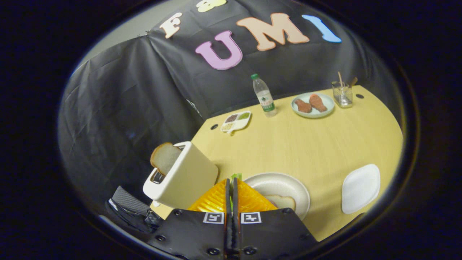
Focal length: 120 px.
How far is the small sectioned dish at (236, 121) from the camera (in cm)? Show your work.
Actual size ≈ 17.6 cm
Edges: (221, 127), (251, 117)
Apparent size = √((251 - 221)² + (127 - 117)²) = 32 px
Distance = focal length × actual size / apparent size = 120 × 17.6 / 32 = 66.0 cm
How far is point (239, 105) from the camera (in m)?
0.899
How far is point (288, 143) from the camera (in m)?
0.386
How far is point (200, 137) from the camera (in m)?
0.716
